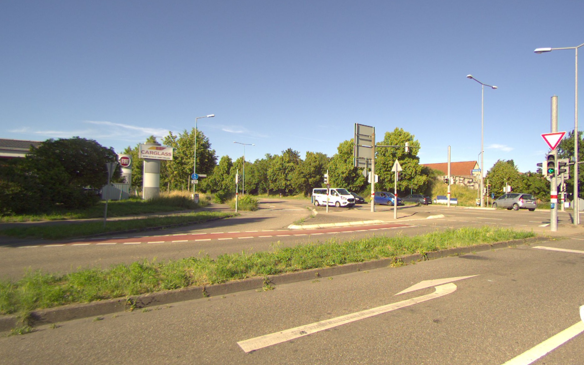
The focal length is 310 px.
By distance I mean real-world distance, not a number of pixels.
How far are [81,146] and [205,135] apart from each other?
14.8 meters

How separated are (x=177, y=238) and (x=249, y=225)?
450 cm

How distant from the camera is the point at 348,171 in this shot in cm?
6062

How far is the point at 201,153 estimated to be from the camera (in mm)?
34998

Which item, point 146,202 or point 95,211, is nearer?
point 95,211

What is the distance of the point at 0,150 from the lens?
24.1m

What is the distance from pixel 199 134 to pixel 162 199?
11511 millimetres

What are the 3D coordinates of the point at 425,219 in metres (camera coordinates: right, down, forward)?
(7.77, 2.04, 17.77)

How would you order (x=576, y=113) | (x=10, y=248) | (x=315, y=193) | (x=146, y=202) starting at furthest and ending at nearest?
(x=315, y=193) → (x=146, y=202) → (x=576, y=113) → (x=10, y=248)

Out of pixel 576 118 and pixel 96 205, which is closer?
pixel 576 118

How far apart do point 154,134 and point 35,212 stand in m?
39.3

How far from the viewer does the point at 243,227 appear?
13814 mm

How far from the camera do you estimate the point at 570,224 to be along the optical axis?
13971 millimetres

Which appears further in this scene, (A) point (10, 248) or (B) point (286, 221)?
(B) point (286, 221)

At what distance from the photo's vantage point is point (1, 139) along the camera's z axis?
2741 cm

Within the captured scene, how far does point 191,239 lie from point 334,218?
875 centimetres

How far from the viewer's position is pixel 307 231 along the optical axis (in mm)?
12440

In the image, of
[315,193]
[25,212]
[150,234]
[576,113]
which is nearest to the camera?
[150,234]

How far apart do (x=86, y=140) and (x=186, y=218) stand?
31.5 feet

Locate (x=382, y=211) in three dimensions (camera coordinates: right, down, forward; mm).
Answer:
(6619, 2058, 22406)

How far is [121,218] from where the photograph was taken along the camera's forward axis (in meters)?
15.1

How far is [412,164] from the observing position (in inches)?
2056

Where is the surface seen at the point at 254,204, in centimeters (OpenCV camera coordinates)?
(-356, 197, 2908)
